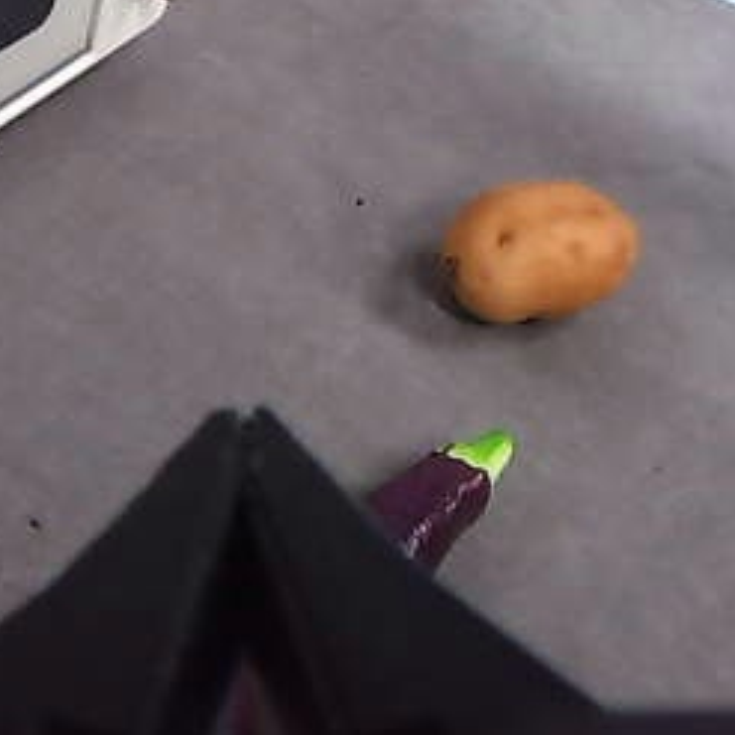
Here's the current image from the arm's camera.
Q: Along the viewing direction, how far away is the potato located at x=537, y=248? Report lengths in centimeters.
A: Its depth is about 59.1 cm.
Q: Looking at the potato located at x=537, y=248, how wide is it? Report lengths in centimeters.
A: It measures about 6.0 cm.
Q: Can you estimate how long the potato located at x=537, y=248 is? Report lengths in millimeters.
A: I make the potato located at x=537, y=248 about 89 mm.
